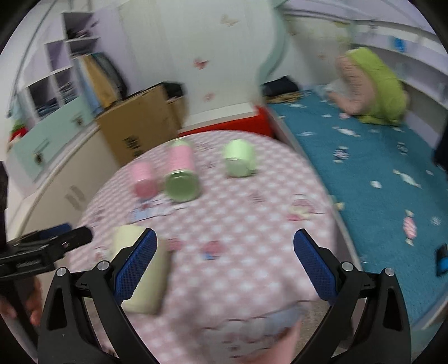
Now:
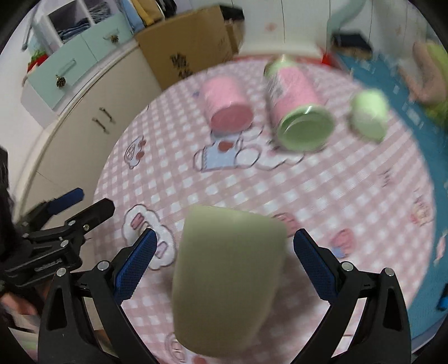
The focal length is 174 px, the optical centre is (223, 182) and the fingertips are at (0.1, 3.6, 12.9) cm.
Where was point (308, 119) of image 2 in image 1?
[179, 179]
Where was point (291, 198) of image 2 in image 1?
[177, 229]
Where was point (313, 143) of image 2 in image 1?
[192, 193]
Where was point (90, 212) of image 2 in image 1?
[70, 234]
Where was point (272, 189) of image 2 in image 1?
[167, 225]
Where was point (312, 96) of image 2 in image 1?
[184, 162]
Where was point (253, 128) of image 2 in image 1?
[162, 192]
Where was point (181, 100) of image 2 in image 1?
[124, 180]
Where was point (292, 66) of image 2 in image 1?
[179, 144]
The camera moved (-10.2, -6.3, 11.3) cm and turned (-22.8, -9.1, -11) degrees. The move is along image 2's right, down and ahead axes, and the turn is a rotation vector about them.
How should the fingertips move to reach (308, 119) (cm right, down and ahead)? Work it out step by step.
Same point in image 1: (179, 179)
Lens distortion: too large to triangulate
Estimated depth ≈ 14.4 cm
Right of the camera ≈ 8.1 cm
Down from the camera ≈ -6.0 cm
From the fingertips = (right, down, depth) − fingertips = (8.1, -6.0, 14.4) − (0.1, 3.6, 12.9) = (8.0, -9.6, 1.5) cm
Would closing now pinch that exact spot? no
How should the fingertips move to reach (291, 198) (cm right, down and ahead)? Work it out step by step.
Same point in image 1: (177, 229)
Lens distortion: too large to triangulate
Estimated depth ≈ 16.8 cm
Right of the camera ≈ 7.0 cm
Down from the camera ≈ 1.7 cm
From the fingertips = (right, down, depth) − fingertips = (7.0, 1.7, 16.8) − (0.1, 3.6, 12.9) = (6.9, -1.9, 3.9) cm
Would closing now pinch that exact spot? no
